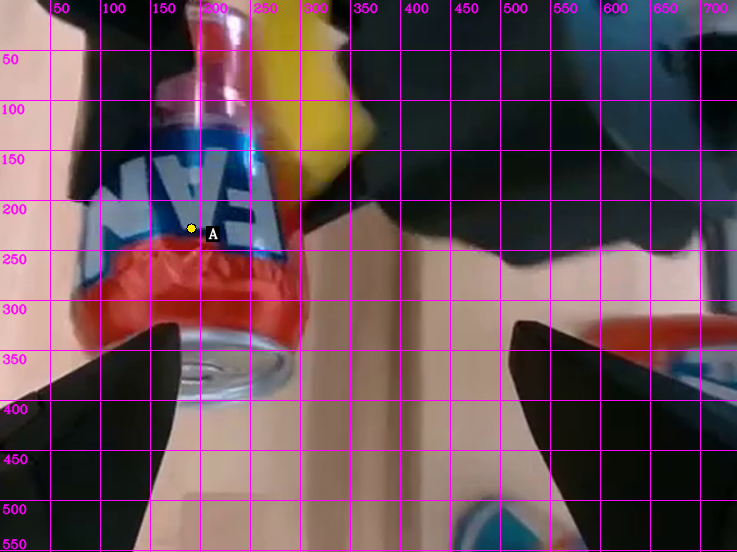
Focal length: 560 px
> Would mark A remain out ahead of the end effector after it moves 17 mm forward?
Yep
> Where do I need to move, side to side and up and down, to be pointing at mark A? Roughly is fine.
Left by 38 mm and up by 13 mm
